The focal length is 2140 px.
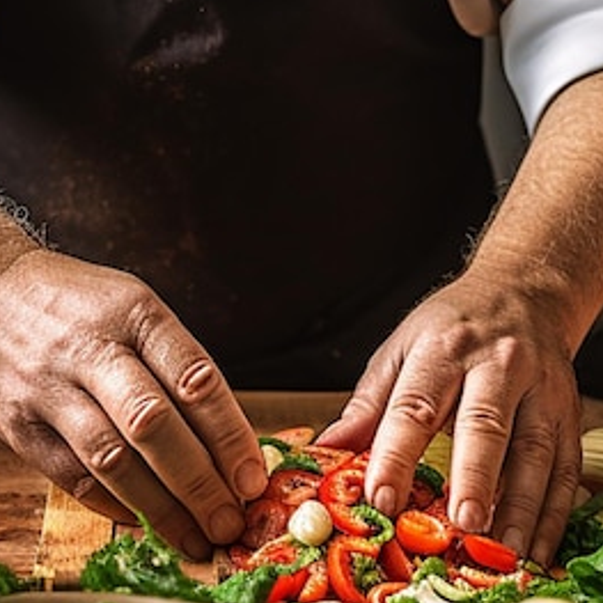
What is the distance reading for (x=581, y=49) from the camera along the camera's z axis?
8.57ft

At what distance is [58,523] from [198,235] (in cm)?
64

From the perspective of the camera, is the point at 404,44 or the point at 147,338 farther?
the point at 404,44

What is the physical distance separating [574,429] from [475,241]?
2.09 ft

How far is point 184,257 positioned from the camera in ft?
9.23

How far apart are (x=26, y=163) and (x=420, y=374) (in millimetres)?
795

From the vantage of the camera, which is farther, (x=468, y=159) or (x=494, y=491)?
(x=468, y=159)

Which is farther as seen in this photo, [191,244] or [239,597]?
[191,244]

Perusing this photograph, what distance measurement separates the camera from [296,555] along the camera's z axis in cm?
209

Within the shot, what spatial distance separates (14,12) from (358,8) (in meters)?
0.45

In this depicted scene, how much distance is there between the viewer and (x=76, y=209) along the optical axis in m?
2.77

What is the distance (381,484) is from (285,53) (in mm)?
823

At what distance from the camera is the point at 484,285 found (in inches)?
90.7

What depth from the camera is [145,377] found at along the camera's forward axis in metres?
2.08

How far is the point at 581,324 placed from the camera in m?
2.38

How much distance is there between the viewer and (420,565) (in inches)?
81.7

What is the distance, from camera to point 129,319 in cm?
211

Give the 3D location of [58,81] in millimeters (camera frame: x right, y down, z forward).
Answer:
(-313, -283, 2744)

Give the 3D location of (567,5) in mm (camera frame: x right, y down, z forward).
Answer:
(332, -369, 2660)

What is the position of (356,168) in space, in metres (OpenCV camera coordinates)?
(0.07, -0.18, 2.88)

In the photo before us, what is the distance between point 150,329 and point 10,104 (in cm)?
75
